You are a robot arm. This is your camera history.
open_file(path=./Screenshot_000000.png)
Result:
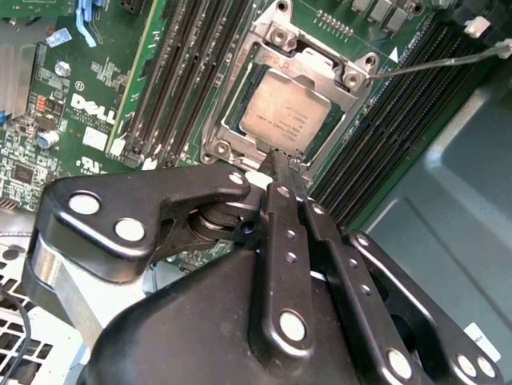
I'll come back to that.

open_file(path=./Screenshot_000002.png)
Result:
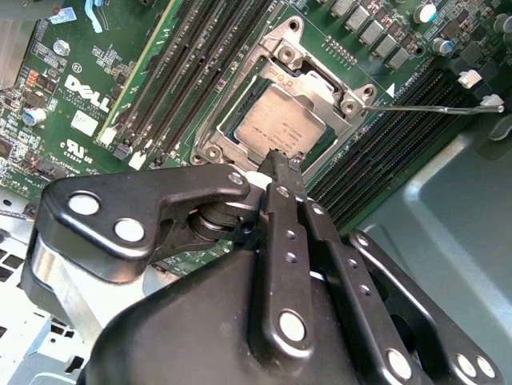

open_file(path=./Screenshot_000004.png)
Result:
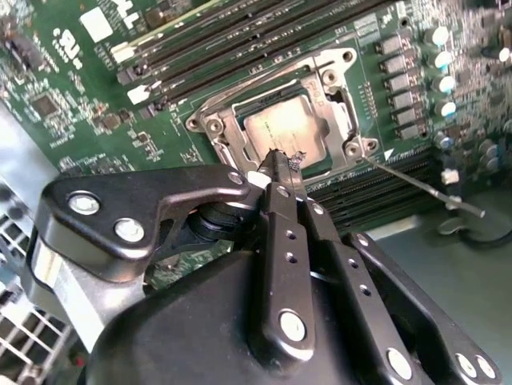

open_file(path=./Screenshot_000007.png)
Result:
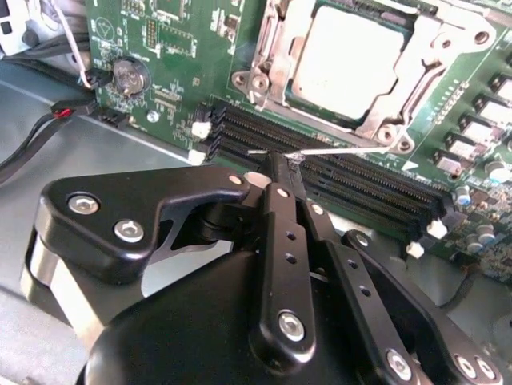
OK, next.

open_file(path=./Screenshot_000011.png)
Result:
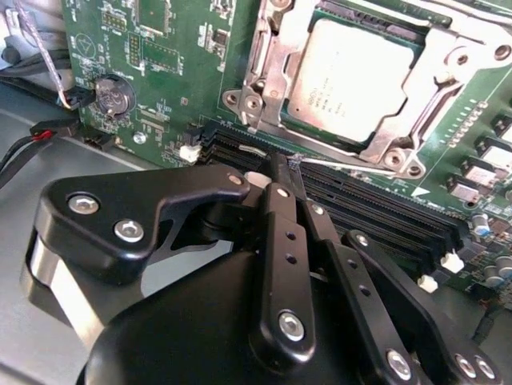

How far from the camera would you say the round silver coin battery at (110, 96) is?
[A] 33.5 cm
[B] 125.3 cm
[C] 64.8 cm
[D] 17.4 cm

D

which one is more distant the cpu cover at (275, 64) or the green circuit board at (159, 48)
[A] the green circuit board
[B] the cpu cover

A

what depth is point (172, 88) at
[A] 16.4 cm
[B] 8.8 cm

A

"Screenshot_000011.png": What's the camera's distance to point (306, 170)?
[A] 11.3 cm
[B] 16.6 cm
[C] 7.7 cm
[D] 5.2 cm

B

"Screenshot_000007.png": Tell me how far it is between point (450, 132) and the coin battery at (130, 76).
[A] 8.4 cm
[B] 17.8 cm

B

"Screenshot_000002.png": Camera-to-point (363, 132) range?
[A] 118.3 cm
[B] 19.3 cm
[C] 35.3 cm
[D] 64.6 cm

B

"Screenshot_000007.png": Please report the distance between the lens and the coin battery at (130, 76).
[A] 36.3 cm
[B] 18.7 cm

B

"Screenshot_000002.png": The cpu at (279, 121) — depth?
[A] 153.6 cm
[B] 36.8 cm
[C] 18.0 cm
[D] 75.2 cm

C

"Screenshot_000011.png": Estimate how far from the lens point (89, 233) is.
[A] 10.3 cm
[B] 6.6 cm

B

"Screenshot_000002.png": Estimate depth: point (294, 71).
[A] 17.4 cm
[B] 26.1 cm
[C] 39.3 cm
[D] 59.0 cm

A

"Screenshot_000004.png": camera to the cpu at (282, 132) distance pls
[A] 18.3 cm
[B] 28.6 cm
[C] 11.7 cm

A

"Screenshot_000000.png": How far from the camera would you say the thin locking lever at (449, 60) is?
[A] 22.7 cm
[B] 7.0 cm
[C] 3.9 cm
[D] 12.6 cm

D

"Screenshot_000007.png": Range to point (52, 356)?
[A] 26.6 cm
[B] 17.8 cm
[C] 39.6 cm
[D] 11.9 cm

D

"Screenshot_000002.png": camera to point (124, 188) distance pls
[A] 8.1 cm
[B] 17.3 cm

A

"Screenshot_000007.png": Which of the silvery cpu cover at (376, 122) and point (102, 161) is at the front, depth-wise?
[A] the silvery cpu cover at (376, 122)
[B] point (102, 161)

A

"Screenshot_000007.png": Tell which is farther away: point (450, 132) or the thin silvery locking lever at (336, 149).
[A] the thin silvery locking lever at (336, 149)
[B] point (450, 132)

A

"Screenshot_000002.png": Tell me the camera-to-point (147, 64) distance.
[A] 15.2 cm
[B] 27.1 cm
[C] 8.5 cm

A

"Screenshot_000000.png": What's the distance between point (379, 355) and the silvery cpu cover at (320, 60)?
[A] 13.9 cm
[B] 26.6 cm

A

